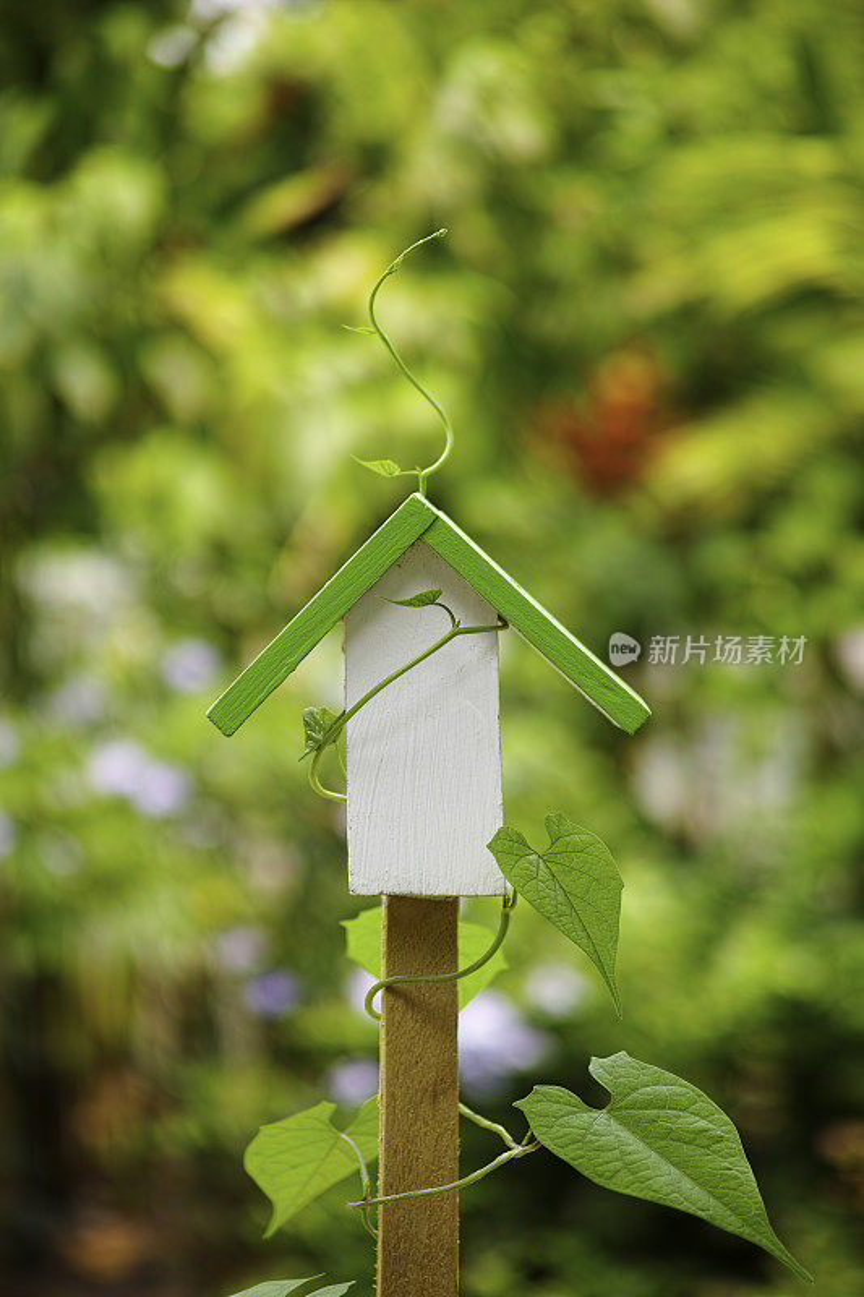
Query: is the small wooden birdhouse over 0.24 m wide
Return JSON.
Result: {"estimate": false}
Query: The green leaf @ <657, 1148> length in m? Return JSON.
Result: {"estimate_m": 0.095}
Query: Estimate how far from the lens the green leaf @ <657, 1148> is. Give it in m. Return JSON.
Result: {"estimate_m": 0.508}
